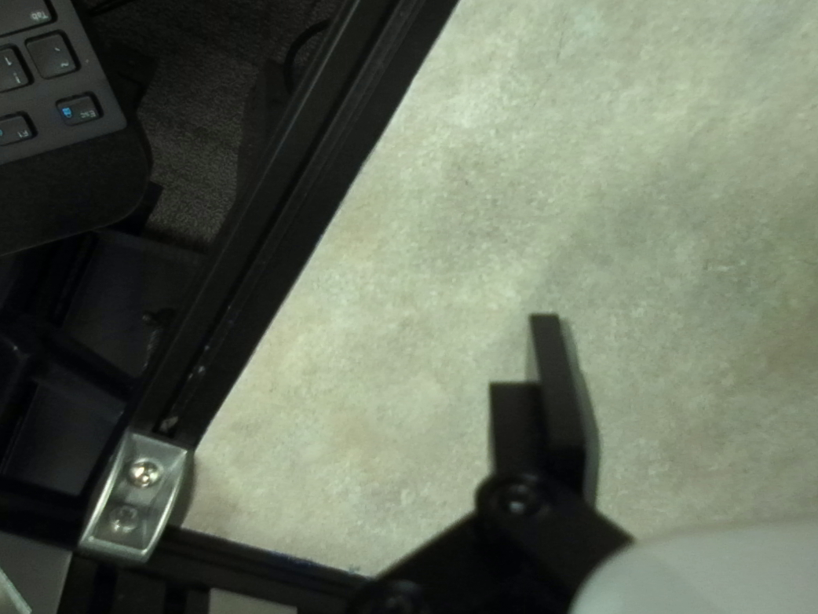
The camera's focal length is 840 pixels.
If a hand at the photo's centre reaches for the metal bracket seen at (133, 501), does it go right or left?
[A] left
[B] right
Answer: A
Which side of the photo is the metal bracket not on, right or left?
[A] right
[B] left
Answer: A
